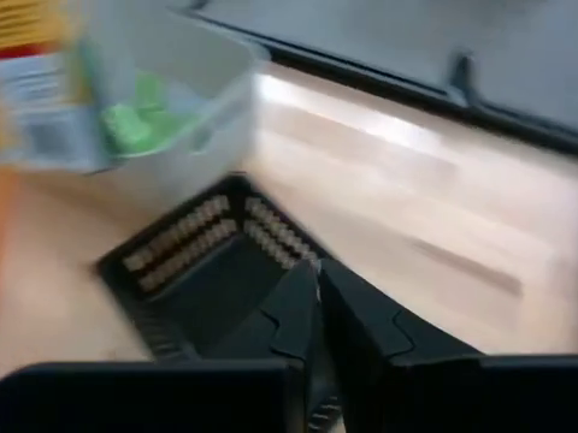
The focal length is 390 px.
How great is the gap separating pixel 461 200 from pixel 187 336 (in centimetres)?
23.1

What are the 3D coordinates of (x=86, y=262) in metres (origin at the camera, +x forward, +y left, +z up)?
(0.293, 0.152, -0.035)

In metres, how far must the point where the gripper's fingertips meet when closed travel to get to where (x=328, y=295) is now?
0.015

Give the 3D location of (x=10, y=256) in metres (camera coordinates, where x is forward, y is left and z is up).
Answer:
(0.295, 0.211, -0.031)

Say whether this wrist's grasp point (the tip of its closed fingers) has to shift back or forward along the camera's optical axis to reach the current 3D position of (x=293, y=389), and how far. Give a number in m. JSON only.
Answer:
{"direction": "back", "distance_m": 0.074}

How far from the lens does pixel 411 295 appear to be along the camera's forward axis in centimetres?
27.0

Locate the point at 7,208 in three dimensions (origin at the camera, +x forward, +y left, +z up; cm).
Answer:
(31.9, 23.0, 0.6)

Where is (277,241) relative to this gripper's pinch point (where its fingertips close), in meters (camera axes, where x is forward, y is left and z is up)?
(0.162, 0.018, 0.001)

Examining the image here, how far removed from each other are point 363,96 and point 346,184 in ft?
0.374

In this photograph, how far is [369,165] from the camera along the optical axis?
1.106 feet

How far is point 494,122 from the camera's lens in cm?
35.0

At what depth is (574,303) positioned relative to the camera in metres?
0.263

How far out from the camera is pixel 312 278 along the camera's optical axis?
93mm

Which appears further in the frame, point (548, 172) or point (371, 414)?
point (548, 172)

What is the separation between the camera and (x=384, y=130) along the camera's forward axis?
0.360 meters

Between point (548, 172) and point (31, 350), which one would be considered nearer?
point (31, 350)

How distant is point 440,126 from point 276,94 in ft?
0.523

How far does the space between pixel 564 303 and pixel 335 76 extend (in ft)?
0.923

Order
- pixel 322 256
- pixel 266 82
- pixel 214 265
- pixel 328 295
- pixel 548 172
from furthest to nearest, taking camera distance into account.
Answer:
pixel 266 82 > pixel 548 172 > pixel 214 265 > pixel 322 256 > pixel 328 295

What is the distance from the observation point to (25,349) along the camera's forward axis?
10.15 inches

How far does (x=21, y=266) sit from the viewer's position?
0.954 feet

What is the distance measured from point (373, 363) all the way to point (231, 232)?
22.9cm

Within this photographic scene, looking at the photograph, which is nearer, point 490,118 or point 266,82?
point 490,118

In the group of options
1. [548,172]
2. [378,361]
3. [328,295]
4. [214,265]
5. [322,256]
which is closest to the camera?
[378,361]

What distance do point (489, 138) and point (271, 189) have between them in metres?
0.200

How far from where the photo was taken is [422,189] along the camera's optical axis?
0.321 meters

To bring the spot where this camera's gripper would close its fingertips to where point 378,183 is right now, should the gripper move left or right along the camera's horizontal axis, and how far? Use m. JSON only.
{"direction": "right", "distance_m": 0.064}
